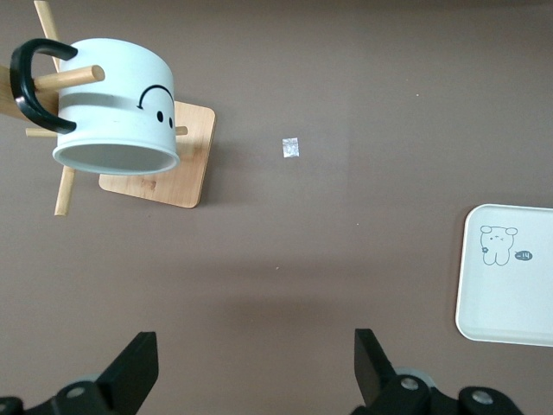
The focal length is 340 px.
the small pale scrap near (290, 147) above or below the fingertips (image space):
above
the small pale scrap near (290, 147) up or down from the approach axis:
up
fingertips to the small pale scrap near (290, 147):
0.403 m
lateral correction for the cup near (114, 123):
left
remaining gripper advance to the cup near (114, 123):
0.088 m
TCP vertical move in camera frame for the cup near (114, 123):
up
